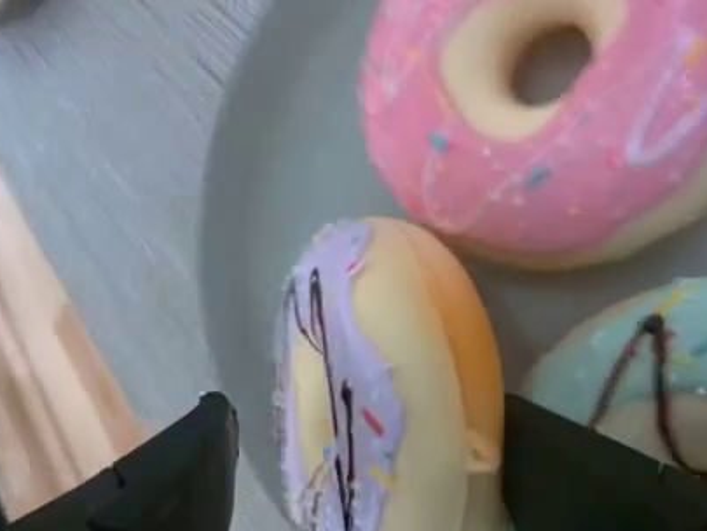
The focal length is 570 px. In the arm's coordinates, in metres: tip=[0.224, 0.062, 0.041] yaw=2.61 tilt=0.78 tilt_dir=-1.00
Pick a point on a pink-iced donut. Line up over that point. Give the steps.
Pink-iced donut: at (559, 182)
Where the gripper would land: (365, 414)
Error right in the picture ≈ 0.029 m
Error up in the picture ≈ 0.044 m
Picture right, in the arm's axes = (cos(yaw), sin(yaw)) = (cos(2.61), sin(2.61)) = (-0.862, 0.507)
Picture up, in the arm's axes = (-sin(yaw), cos(yaw)) = (-0.507, -0.862)
Move = error right · picture right + error up · picture up = 0.029 · (-0.862, 0.507) + 0.044 · (-0.507, -0.862) = (-0.047, -0.023) m
Target = tip + move = (0.224, 0.062) + (-0.047, -0.023) = (0.177, 0.039) m
Length of the move = √((-0.047)² + (-0.023)²) = 0.052 m
Lined up before moving (within 0.02 m)? 0.052 ≥ 0.02, so no
